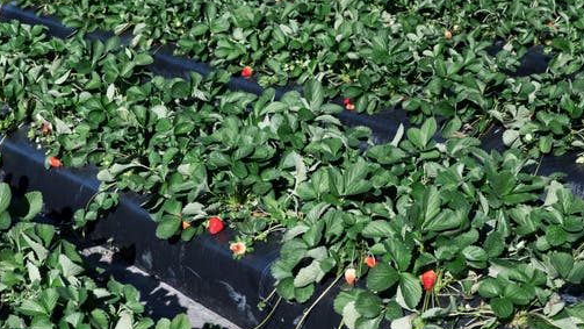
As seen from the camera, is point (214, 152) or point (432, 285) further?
point (214, 152)

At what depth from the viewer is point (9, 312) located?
2.61m

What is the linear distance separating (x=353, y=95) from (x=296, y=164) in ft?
3.71

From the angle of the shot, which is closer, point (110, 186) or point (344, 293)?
point (344, 293)

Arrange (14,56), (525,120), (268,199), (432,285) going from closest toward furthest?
(432,285), (268,199), (525,120), (14,56)

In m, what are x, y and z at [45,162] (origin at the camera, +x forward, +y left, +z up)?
(3.96, 1.11, 0.01)

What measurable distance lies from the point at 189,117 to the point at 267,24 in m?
1.41

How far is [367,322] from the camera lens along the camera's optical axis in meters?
2.64

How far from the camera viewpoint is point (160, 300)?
3.47 metres

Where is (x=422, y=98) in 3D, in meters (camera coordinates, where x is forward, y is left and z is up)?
(4.14, -0.61, 0.31)

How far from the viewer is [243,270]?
124 inches

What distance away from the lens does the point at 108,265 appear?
12.1ft

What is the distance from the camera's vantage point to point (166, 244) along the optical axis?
11.4 feet

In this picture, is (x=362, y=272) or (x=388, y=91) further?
(x=388, y=91)

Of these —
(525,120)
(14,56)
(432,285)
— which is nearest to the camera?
(432,285)

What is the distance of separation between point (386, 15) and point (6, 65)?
6.90 ft

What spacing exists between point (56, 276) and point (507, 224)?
4.50 ft

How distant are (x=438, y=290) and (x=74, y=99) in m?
2.19

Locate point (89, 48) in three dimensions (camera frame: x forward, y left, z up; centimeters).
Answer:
(456, 105, 60)

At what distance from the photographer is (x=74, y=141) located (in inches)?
155

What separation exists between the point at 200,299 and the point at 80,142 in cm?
100

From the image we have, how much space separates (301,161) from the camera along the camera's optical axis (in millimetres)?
3187

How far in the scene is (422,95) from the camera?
418 centimetres
